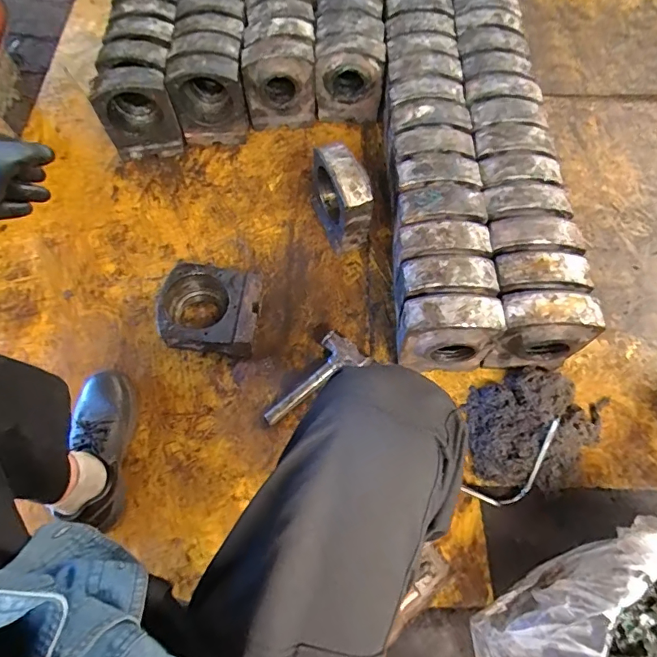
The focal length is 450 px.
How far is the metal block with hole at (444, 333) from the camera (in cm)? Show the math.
Opposite edges: (397, 329), (505, 329)
True size: about 19.5 cm
Apparent size = 505 - 397 = 108 px
Distance = focal length * true size / apparent size = 450 * 19.5 / 108 = 81.2 cm
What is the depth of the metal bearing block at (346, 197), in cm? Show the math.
Opposite edges: (329, 144), (355, 248)
True size: about 22.8 cm
Apparent size = sqrt((355 - 329)^2 + (248 - 144)^2) = 107 px
Distance = focal length * true size / apparent size = 450 * 22.8 / 107 = 95.9 cm
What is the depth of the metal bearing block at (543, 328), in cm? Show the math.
Opposite edges: (483, 366), (597, 301)
True size: about 24.0 cm
Apparent size = sqrt((597 - 483)^2 + (366 - 301)^2) = 131 px
Distance = focal length * true size / apparent size = 450 * 24.0 / 131 = 82.4 cm
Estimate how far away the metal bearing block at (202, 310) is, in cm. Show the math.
Opposite edges: (155, 300), (258, 317)
True size: about 20.7 cm
Apparent size = sqrt((258 - 155)^2 + (317 - 300)^2) = 104 px
Distance = focal length * true size / apparent size = 450 * 20.7 / 104 = 89.6 cm
